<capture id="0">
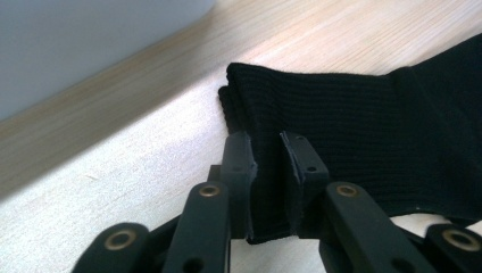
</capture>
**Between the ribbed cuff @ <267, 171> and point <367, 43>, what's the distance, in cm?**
Straight line: 11.9 centimetres.

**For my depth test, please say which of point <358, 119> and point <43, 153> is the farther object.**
Point <358, 119> lies farther out.

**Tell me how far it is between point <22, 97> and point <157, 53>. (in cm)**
Somewhere around 5.7 centimetres.

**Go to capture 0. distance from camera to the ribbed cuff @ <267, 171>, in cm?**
Looks like 9.4 centimetres.

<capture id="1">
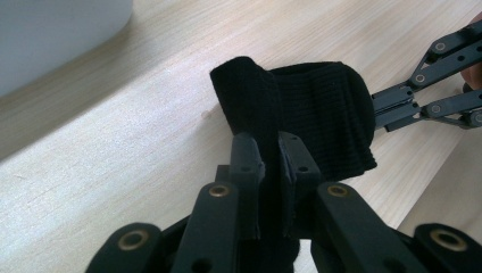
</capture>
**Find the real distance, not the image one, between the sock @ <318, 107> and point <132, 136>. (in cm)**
11.2 centimetres

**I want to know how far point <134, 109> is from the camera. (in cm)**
Estimated at 14.5 centimetres.

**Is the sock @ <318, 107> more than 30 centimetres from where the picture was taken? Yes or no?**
No

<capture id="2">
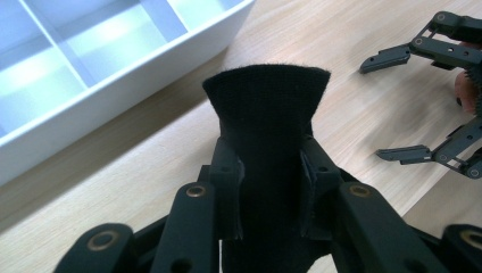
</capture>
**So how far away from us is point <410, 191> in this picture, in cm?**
I'd estimate 24.9 centimetres.

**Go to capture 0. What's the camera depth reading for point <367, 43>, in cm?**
About 15.6 centimetres from the camera.

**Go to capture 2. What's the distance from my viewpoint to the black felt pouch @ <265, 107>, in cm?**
7.9 centimetres, roughly.

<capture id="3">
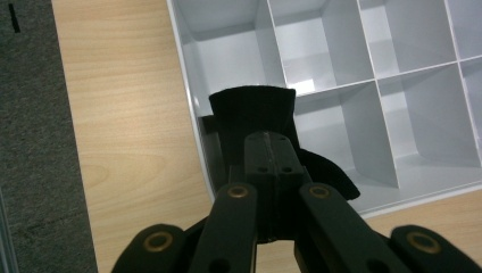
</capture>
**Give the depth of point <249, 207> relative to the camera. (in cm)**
Estimated at 6.3 centimetres.

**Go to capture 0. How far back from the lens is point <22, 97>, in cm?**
8.7 centimetres.

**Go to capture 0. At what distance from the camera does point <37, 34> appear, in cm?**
About 7.1 centimetres.

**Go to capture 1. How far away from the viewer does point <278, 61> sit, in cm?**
18.3 centimetres, roughly.

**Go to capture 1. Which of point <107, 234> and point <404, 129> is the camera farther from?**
Point <404, 129> sits farther back.

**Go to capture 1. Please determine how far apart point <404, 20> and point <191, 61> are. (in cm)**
Around 21.8 centimetres.

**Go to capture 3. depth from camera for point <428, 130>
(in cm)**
20.6 centimetres, roughly.

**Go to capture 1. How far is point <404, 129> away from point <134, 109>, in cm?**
Around 21.3 centimetres, point to point.

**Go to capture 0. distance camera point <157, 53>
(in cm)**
Approximately 12.1 centimetres.

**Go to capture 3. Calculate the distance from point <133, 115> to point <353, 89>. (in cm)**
About 18.1 centimetres.

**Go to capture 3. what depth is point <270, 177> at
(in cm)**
Approximately 7.8 centimetres.

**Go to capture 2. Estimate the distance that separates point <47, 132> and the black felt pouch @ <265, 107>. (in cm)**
10.1 centimetres or so.

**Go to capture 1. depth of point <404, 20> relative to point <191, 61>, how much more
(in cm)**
Point <404, 20> sits 7.7 centimetres further back.

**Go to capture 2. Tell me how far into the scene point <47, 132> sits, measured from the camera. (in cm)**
11.1 centimetres.

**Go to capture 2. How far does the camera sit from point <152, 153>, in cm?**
Looks like 18.2 centimetres.

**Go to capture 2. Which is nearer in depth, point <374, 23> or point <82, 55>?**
Point <82, 55> is closest.

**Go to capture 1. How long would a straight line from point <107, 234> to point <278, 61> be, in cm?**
About 15.5 centimetres apart.

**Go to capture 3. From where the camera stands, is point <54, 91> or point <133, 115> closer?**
That would be point <133, 115>.

